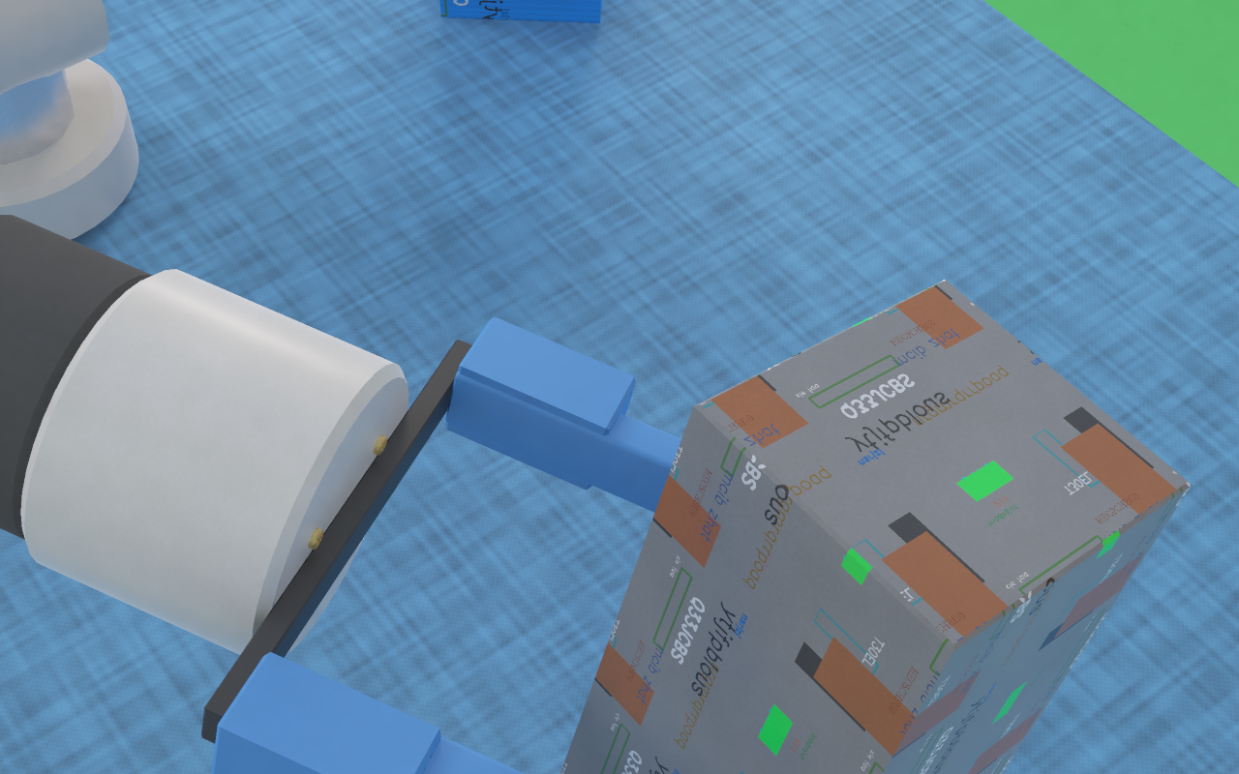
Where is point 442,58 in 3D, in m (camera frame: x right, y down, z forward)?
(-0.080, -0.149, 0.843)

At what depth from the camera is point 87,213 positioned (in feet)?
2.498

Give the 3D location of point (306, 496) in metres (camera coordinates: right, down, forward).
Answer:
(-0.068, 0.024, 0.405)

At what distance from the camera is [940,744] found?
372mm

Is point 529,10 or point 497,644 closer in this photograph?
point 497,644

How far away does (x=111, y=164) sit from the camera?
76.2 cm

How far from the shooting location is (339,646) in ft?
2.119

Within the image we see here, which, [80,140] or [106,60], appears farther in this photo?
[106,60]

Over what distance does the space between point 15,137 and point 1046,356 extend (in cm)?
41.9

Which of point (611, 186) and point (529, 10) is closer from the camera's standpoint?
point (611, 186)

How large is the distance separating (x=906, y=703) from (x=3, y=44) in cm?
49.3

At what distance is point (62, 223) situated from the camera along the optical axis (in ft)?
2.479

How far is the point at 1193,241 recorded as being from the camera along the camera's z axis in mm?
773

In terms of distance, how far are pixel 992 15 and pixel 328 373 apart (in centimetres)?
53.3

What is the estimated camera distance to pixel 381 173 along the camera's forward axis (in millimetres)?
795

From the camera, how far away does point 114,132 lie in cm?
76.3

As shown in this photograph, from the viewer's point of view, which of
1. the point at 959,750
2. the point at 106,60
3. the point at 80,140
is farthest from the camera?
the point at 106,60

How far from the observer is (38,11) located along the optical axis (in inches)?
27.58

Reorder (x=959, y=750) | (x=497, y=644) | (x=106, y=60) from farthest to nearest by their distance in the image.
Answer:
(x=106, y=60)
(x=497, y=644)
(x=959, y=750)

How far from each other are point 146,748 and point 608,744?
255 mm

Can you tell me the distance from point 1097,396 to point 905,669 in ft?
1.335

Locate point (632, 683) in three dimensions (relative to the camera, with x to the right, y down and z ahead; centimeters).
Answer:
(0.3, 6.5, 40.6)
